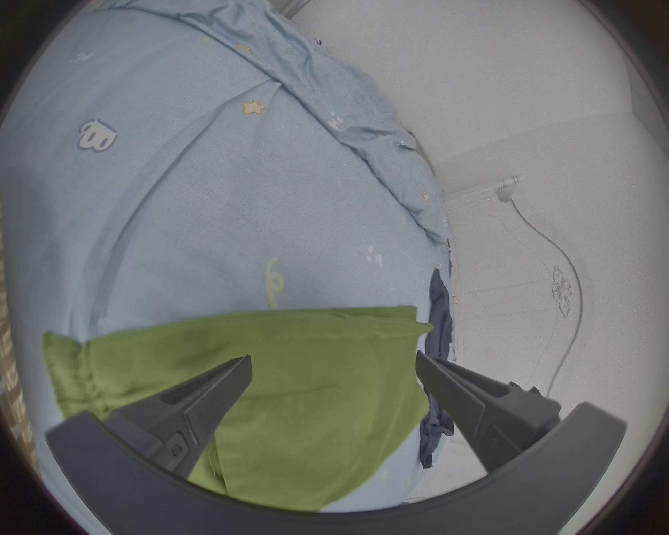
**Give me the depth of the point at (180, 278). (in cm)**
about 11.6 cm

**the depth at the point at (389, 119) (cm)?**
about 40.8 cm

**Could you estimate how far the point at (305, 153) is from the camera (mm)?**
about 243 mm

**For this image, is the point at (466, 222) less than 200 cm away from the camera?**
yes

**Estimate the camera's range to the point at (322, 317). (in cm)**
about 20.0 cm

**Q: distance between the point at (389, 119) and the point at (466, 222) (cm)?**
about 82.6 cm

